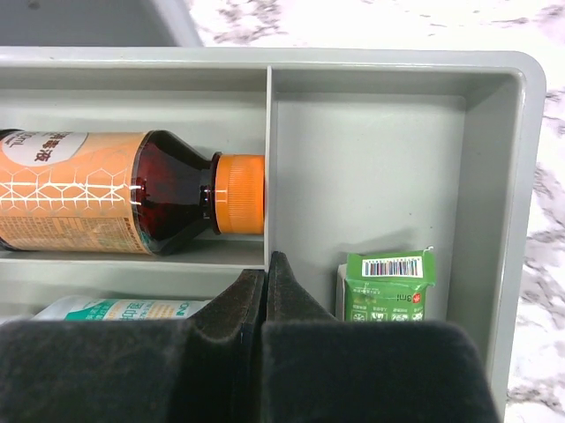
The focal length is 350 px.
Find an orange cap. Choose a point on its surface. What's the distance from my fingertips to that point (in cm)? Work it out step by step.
Where the fingertips would meet: pixel (270, 259), depth ≈ 14.9 cm
Orange cap: pixel (240, 174), depth ≈ 11.3 cm
Forward = object depth - fingertip depth = 11.3 - 14.9 = -3.6 cm
Right of the fingertips ≈ -0.8 cm
Down from the fingertips ≈ -3.2 cm
Distance = √(forward² + right² + down²) = √((-3.6)² + (-0.8)² + (-3.2)²) = 4.9 cm
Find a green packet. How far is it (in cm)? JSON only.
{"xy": [381, 286], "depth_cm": 13.4}
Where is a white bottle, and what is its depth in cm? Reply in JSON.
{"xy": [75, 307], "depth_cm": 13.4}
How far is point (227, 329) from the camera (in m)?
0.071
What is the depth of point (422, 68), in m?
0.112
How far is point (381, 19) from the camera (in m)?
0.355
